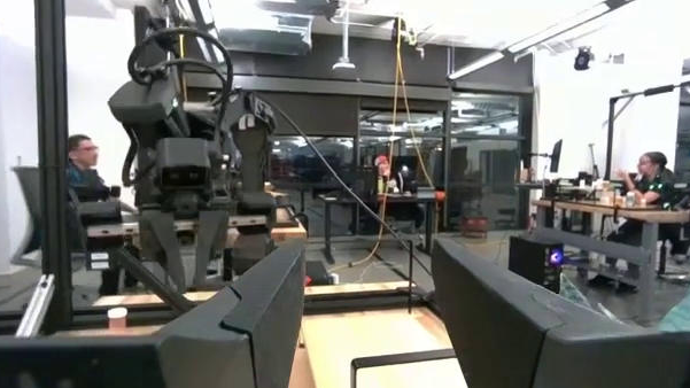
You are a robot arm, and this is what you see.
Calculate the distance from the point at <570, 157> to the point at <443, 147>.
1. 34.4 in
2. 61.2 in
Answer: 2. 61.2 in
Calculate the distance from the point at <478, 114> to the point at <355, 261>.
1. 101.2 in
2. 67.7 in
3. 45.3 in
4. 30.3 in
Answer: 1. 101.2 in
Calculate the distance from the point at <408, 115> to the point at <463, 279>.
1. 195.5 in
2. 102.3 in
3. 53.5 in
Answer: 1. 195.5 in
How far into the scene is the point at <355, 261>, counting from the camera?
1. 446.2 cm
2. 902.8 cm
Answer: 1. 446.2 cm
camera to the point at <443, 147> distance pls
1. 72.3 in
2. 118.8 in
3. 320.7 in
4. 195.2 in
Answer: 4. 195.2 in
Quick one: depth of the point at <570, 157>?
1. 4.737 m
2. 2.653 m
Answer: 1. 4.737 m
